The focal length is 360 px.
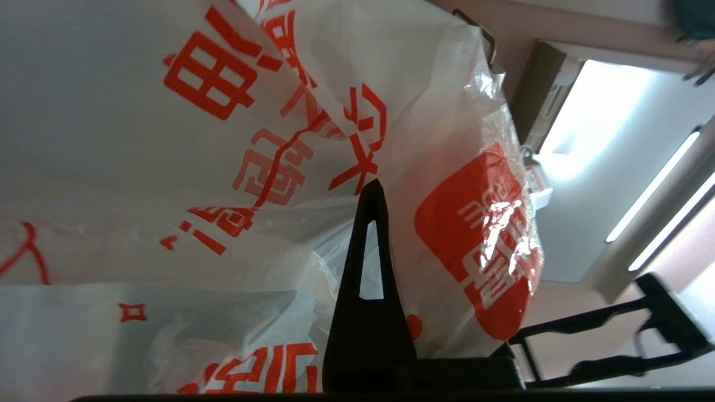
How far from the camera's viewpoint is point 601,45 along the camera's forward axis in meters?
1.016

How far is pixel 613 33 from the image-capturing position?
38.47 inches

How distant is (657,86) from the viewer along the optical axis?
1.076 meters
